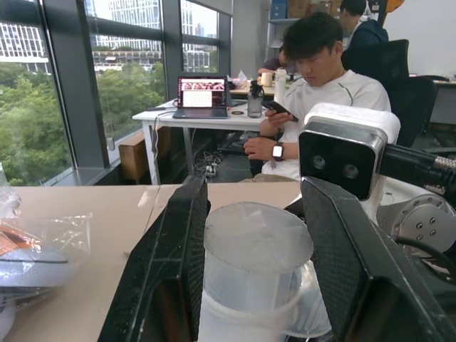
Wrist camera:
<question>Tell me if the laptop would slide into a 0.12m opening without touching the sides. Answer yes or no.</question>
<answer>no</answer>
